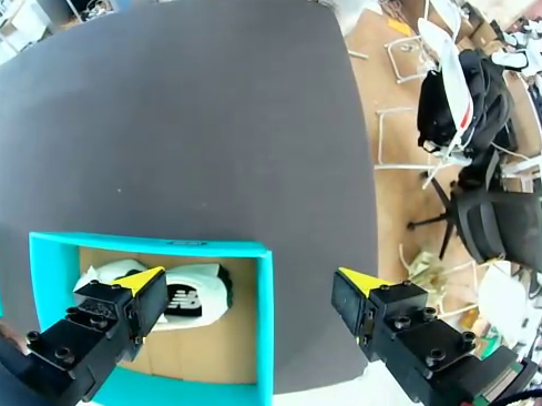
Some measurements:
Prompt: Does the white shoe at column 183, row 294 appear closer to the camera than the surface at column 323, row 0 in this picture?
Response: yes

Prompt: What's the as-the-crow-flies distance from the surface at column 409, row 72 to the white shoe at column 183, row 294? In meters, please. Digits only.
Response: 2.058

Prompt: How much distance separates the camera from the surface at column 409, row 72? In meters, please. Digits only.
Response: 1.441

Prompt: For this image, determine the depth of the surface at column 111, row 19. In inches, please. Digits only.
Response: 15.9

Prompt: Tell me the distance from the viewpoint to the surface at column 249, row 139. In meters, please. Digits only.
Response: 0.417

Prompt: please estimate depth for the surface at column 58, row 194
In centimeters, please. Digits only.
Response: 35.1

